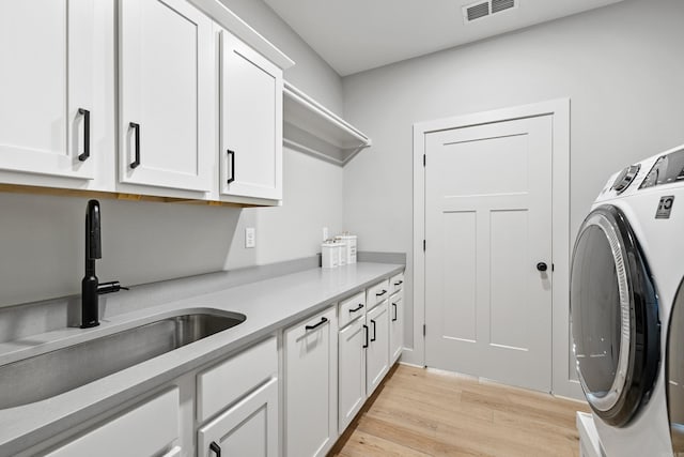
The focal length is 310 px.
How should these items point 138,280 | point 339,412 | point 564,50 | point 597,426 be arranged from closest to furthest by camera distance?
point 597,426 → point 138,280 → point 339,412 → point 564,50

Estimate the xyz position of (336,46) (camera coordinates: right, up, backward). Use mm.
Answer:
(-49, 1516, -2592)

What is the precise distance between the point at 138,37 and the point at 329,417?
1754mm

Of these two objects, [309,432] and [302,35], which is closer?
[309,432]

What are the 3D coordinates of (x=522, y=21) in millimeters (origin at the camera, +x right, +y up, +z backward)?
(1326, 1518, -2287)

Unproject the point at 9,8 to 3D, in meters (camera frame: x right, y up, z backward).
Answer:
(-0.81, 0.53, -0.75)

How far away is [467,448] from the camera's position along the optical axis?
172 centimetres

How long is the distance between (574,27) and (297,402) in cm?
298

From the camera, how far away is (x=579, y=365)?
116 centimetres

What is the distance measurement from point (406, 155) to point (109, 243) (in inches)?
89.4

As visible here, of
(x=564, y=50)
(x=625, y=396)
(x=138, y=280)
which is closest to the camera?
(x=625, y=396)

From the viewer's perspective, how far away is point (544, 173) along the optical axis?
229 cm

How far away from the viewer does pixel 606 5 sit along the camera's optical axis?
213 cm

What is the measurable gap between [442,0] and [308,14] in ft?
3.02

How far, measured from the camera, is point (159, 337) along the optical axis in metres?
1.26

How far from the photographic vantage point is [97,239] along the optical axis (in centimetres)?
103

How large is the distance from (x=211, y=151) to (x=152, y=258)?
565 mm

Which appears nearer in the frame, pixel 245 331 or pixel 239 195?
pixel 245 331

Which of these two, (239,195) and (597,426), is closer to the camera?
(597,426)

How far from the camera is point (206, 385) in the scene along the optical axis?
34.6 inches

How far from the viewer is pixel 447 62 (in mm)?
2625

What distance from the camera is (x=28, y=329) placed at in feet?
3.21

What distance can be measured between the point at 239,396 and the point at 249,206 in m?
1.00
